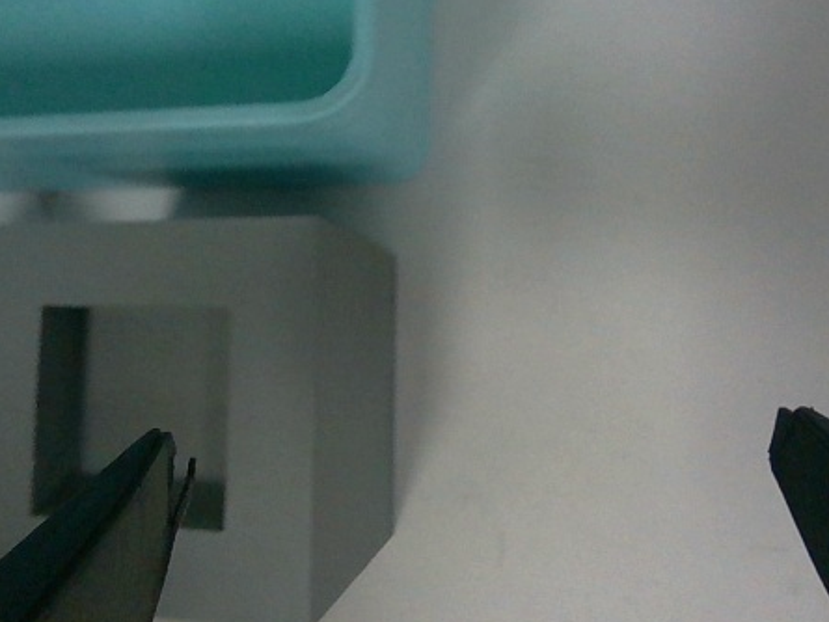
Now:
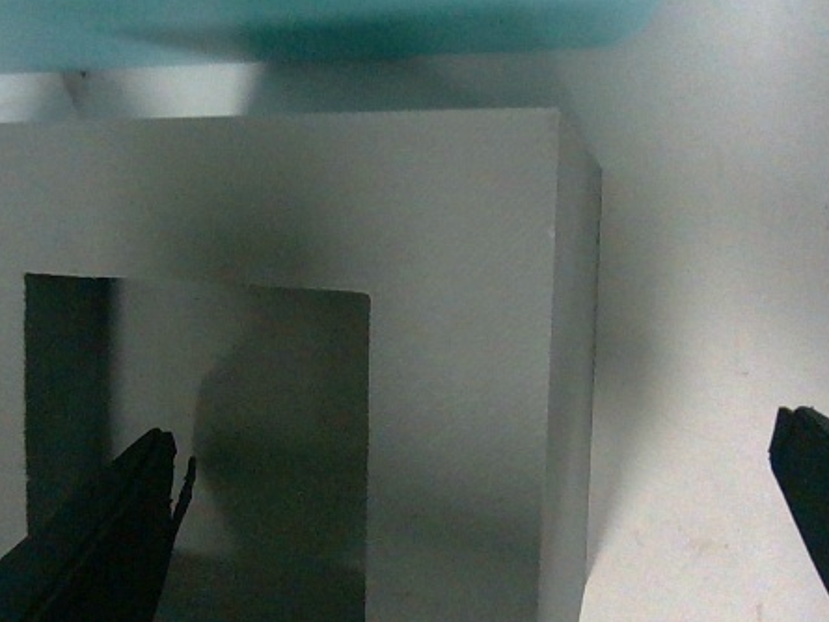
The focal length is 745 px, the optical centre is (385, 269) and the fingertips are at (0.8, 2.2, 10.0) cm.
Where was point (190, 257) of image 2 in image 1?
[135, 294]
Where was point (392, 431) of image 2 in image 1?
[241, 392]
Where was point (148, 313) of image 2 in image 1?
[108, 326]
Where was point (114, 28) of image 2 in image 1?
[85, 170]
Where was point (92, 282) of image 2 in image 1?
[78, 310]
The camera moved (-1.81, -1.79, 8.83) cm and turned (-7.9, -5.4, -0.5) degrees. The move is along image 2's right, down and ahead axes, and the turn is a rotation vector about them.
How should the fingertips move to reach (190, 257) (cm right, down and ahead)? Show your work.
Same point in image 1: (135, 294)
Lens distortion: small
Without the rotation = (135, 294) rotated by (7.9, 5.4, 0.5) degrees = (210, 190)
Parallax in y = 190 - 257 = -67 px
Pixels from centre = 190 - 269 = -79 px
Depth = (focal length * move down - pixels from centre * move ahead) / parallax = (745 * (-1.79) - (-79) * 8.83) / (-67) = (-1333.55 - (-697.57)) / (-67) = -635.98 / (-67) = 9.5 cm
Right of the camera = (x - centre x) * depth / focal length = (190 - 385) * 9.5 / 745 = -2.5 cm
Down from the camera = (y - centre y) * depth / focal length = (257 - 269) * 9.5 / 745 = -0.2 cm
From the fingertips = (right, down, depth) - fingertips = (-2.5, -0.2, 9.5) - (0.8, 2.2, 10.0) = (-3.3, -2.4, -0.5) cm
Between the fingers? no
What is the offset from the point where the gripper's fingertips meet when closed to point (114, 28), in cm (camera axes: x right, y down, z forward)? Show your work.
Same point in image 1: (85, 170)
Lens distortion: small
Without the rotation = (85, 170) rotated by (7.9, 5.4, 0.5) degrees = (158, 66)
Parallax in x = 158 - 114 = 44 px
Pixels from centre = 158 - 385 = -227 px
Depth = (focal length * move right - pixels from centre * move ahead) / parallax = (745 * (-1.81) - (-227) * 8.83) / 44 = (-1348.45 - (-2004.41)) / 44 = 655.96 / 44 = 14.9 cm
Right of the camera = (x - centre x) * depth / focal length = (114 - 385) * 14.9 / 745 = -5.4 cm
Down from the camera = (y - centre y) * depth / focal length = (28 - 269) * 14.9 / 745 = -4.8 cm
From the fingertips = (right, down, depth) - fingertips = (-5.4, -4.8, 14.9) - (0.8, 2.2, 10.0) = (-6.2, -7.0, 4.9) cm
Between the fingers? no
